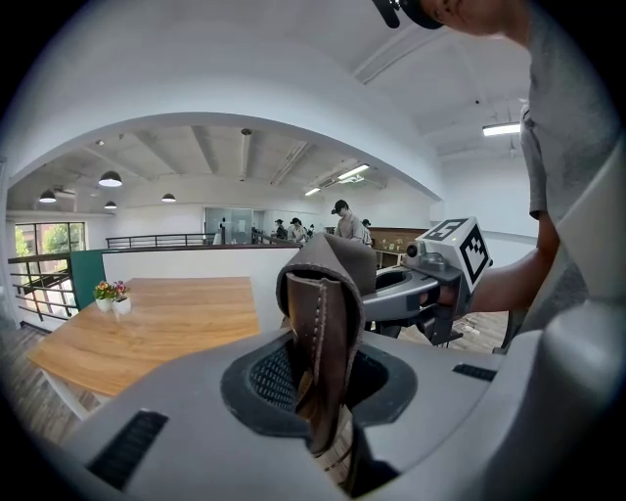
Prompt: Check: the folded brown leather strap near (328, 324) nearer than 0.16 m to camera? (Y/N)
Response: Y.

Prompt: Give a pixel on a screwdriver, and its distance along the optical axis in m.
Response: Not in this picture.

